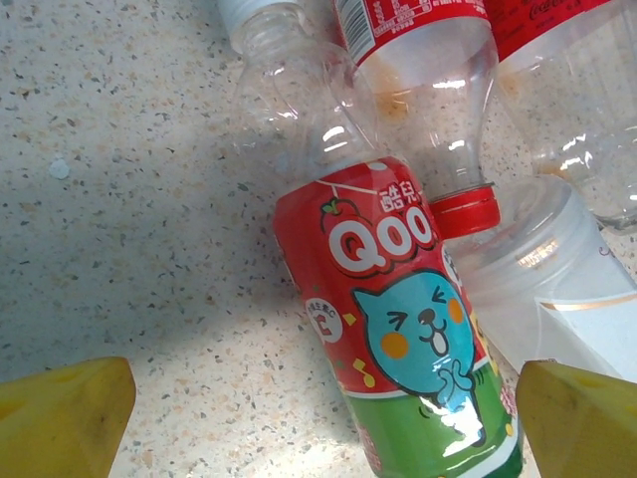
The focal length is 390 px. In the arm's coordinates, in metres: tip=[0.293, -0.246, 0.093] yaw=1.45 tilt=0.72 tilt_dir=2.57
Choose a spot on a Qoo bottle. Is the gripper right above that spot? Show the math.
Qoo bottle: at (398, 319)
Going straight down, the gripper lands at: (258, 345)
Error right in the picture ≈ 0.034 m
Error up in the picture ≈ 0.013 m
Picture right, in the arm's axes = (cos(yaw), sin(yaw)) = (cos(1.45), sin(1.45)) = (0.121, 0.993)
Picture up, in the arm's axes = (-sin(yaw), cos(yaw)) = (-0.993, 0.121)
Move = error right * picture right + error up * picture up = 0.034 * (0.121, 0.993) + 0.013 * (-0.993, 0.121) = (-0.009, 0.035) m
Goal = tip + move = (0.293, -0.246) + (-0.009, 0.035) = (0.284, -0.211) m
Length of the move = sqrt((-0.009)^2 + 0.035^2) = 0.036 m
Lined up (within 0.02 m)? 0.036 >= 0.02, so no
